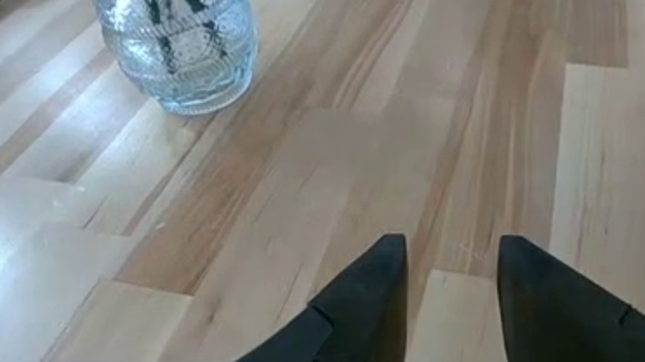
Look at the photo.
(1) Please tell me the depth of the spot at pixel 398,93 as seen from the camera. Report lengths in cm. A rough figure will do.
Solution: About 29 centimeters.
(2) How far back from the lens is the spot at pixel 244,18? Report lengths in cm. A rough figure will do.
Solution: Approximately 31 centimeters.
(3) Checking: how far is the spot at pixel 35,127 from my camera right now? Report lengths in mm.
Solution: About 327 millimeters from the camera.
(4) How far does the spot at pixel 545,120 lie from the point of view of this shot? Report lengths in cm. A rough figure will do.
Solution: Around 26 centimeters.
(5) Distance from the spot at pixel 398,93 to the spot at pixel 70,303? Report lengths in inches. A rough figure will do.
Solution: Approximately 7 inches.
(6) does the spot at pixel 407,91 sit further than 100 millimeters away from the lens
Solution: Yes.
